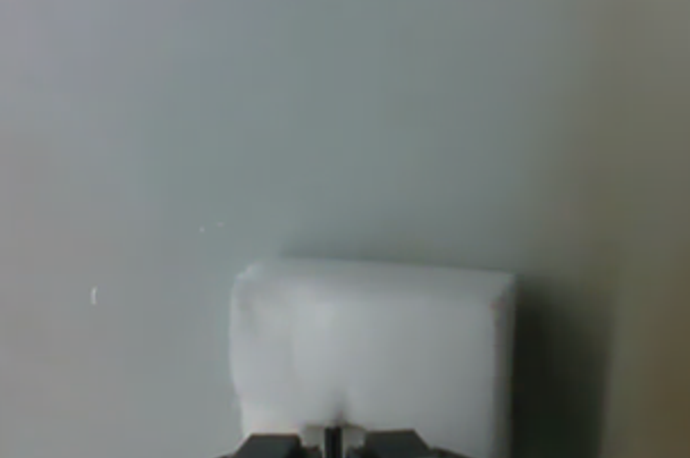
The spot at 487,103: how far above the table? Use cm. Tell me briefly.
Relative to the table, the height of the spot at 487,103 is 0.0 centimeters.
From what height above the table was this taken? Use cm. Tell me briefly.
The camera is 27.0 centimeters above the table.
